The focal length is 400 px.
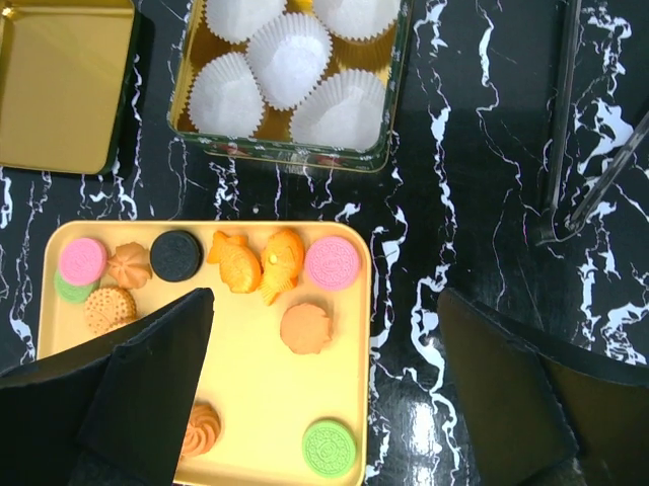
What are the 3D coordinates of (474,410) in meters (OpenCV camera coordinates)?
(0.043, 0.048, 0.116)

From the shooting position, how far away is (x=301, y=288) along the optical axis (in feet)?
1.079

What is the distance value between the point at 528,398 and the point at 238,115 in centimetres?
30.1

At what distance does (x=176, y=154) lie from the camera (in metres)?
0.366

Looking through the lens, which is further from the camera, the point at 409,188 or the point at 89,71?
the point at 89,71

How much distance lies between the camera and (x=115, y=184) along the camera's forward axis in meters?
0.377

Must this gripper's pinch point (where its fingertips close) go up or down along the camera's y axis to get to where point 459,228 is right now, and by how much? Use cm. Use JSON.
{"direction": "up", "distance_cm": 3.4}

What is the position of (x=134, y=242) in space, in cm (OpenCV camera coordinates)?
(-17.9, -0.4, 36.4)

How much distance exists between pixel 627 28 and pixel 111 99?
0.445m

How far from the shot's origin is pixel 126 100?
38.1 centimetres

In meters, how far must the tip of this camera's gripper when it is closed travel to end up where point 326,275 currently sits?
0.169

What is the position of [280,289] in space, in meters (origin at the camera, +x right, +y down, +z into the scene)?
(-0.039, 0.034, 0.321)

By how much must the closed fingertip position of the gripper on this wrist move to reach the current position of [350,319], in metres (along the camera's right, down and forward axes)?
(0.019, 0.039, 0.171)

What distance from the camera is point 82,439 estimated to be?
0.072 m

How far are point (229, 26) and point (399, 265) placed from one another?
0.244 m

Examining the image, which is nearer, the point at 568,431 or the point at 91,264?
the point at 568,431

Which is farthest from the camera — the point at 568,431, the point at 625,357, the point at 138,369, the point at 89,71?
the point at 89,71

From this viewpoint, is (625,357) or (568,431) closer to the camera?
(568,431)

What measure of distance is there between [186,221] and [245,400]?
0.544ft

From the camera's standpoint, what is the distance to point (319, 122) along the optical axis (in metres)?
0.310

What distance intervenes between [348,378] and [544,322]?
155 millimetres

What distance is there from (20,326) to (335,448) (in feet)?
1.075

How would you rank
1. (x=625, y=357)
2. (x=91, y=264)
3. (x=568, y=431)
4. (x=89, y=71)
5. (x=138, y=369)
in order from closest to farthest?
(x=568, y=431)
(x=138, y=369)
(x=625, y=357)
(x=91, y=264)
(x=89, y=71)

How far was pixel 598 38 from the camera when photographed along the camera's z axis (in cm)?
30.1

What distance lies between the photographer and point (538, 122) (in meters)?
0.305

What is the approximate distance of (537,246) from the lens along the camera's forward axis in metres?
0.299

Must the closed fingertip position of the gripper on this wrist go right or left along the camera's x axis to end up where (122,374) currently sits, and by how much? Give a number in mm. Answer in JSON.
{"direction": "left", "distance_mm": 43}
